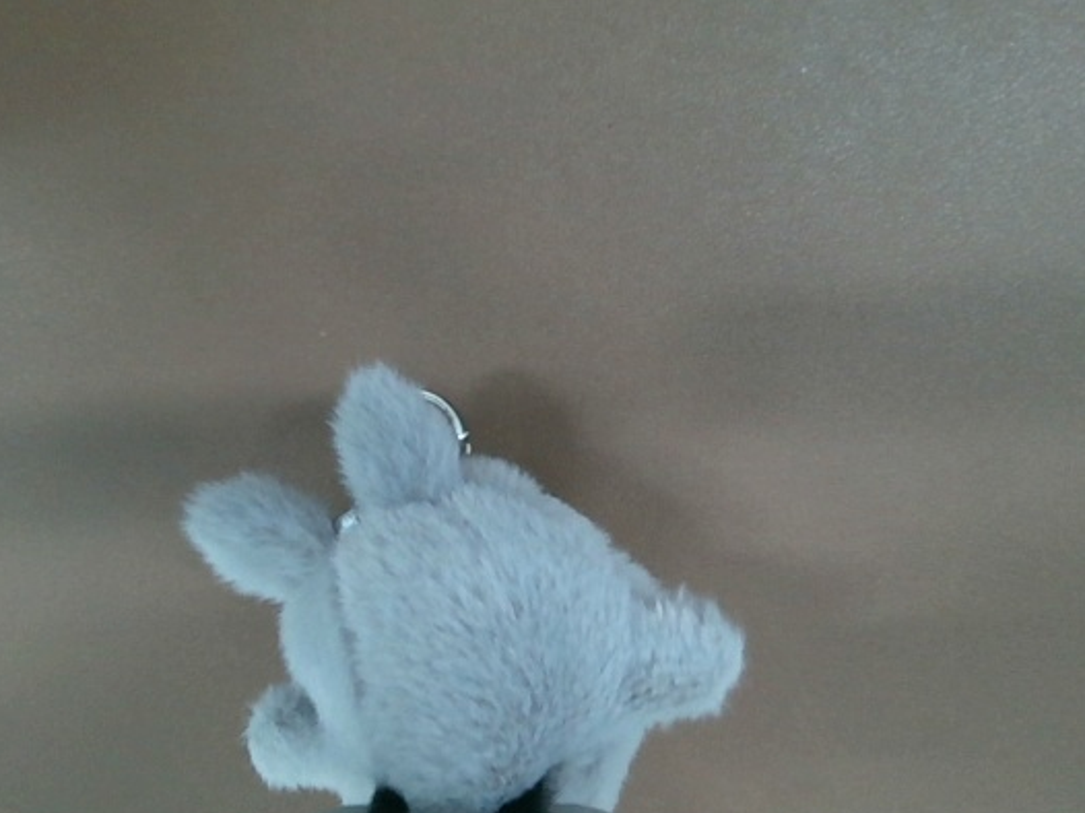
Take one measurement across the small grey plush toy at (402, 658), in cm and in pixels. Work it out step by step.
Actual span ≈ 7.1 cm
Endpoints: (284, 787), (552, 498)
Span in pixels = √((552 - 284)² + (787 - 498)²) = 394 px
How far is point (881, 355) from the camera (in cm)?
17.8
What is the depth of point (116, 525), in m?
0.205
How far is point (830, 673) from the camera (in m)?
0.197
